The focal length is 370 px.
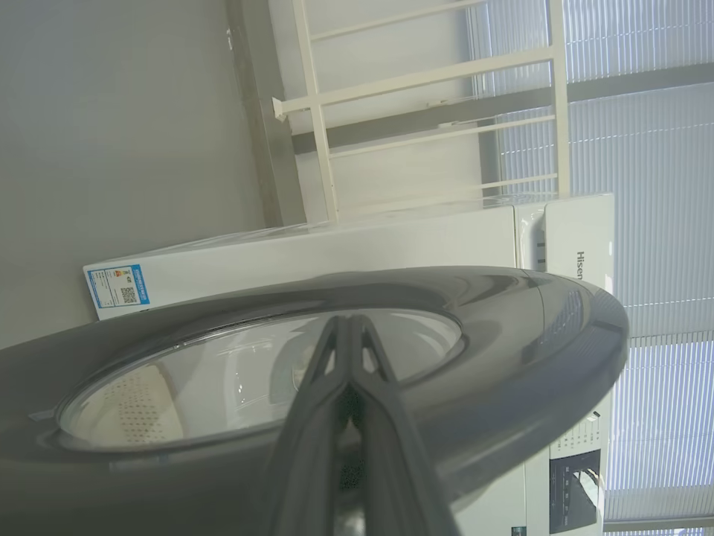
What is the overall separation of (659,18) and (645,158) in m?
0.385

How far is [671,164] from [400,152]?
2.632ft

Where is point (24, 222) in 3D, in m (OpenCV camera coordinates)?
(-0.463, -0.063, 0.492)

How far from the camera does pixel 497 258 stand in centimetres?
43.4

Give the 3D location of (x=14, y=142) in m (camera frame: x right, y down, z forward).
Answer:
(-0.476, -0.174, 0.483)

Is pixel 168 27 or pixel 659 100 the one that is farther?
pixel 659 100

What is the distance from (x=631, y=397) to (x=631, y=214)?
61.4 cm

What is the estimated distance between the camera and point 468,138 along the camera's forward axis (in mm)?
1055

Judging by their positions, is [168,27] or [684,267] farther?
[684,267]

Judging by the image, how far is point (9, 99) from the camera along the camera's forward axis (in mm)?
477

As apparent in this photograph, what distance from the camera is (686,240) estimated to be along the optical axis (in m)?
1.077

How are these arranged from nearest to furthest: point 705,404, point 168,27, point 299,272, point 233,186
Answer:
point 299,272, point 168,27, point 233,186, point 705,404

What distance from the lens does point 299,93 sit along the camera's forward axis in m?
1.082

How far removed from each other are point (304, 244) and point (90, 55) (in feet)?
1.712

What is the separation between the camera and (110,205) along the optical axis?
627mm

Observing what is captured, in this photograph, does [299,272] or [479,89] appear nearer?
[299,272]

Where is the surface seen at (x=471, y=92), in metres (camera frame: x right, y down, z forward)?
(0.326, -0.496, 1.014)

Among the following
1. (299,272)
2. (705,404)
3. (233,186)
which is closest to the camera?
(299,272)

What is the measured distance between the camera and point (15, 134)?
0.485 meters

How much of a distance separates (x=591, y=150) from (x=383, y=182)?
24.73 inches

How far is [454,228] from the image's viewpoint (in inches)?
17.22

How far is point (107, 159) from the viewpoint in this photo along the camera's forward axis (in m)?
0.629

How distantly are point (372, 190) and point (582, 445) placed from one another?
0.852 m
